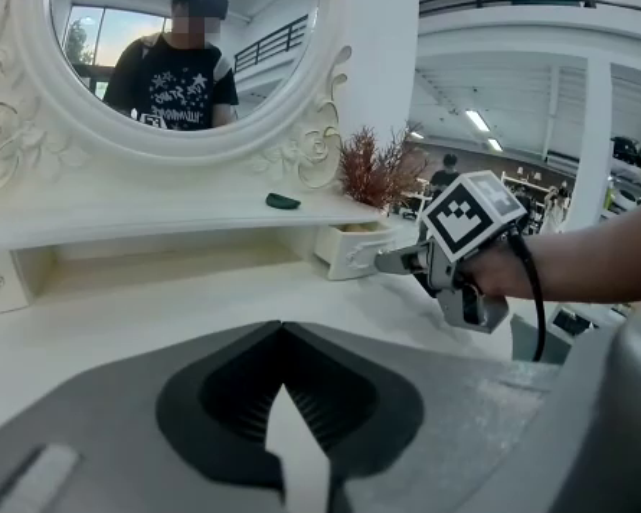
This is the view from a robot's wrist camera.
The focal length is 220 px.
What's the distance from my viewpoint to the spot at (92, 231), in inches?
5.3

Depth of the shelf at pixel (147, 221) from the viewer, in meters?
0.178

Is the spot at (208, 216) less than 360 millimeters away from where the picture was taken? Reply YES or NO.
YES

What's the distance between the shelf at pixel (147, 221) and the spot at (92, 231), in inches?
2.2

